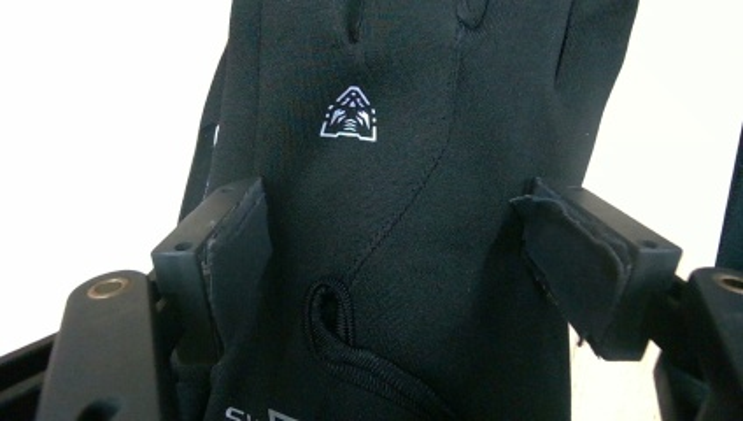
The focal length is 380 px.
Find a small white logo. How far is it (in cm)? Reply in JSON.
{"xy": [349, 121], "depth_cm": 9.3}
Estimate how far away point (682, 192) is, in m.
0.114
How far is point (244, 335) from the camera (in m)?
0.094
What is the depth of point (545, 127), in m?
0.094
